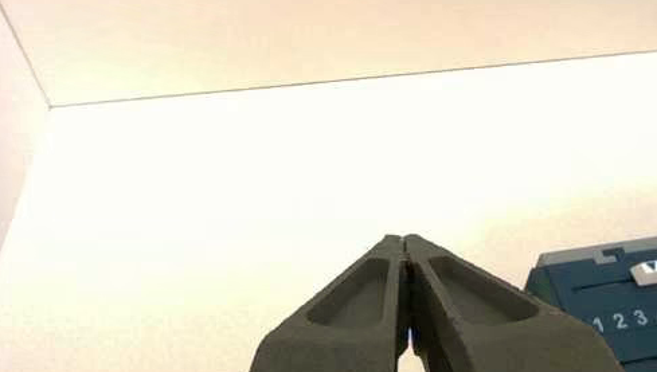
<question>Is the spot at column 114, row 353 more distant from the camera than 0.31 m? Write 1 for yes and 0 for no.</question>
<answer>1</answer>
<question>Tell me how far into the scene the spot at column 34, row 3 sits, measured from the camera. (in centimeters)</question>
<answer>57.5 cm</answer>
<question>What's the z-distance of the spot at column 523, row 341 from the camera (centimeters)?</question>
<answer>8.4 cm</answer>
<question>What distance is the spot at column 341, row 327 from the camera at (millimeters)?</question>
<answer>91 mm</answer>
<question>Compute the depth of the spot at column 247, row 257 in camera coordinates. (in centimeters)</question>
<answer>51.8 cm</answer>
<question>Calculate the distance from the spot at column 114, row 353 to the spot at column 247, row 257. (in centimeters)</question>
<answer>12.7 cm</answer>
